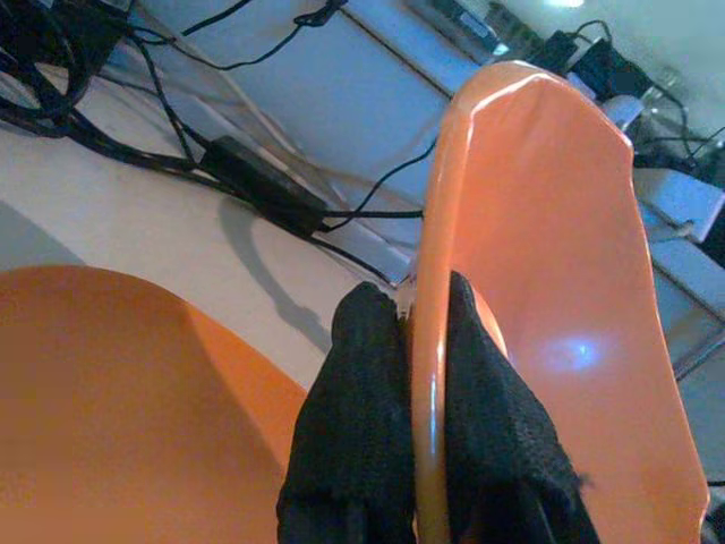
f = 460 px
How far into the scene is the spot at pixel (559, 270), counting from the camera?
roughly 194 mm
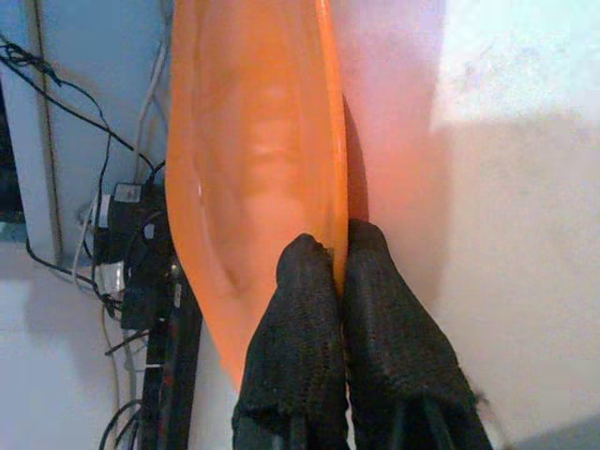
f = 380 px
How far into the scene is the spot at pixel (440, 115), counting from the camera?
roughly 90 mm
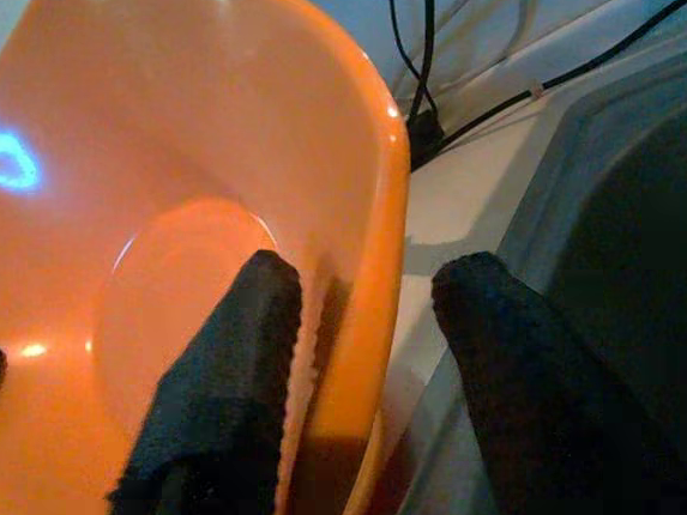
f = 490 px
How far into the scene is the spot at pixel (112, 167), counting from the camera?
roughly 181 mm
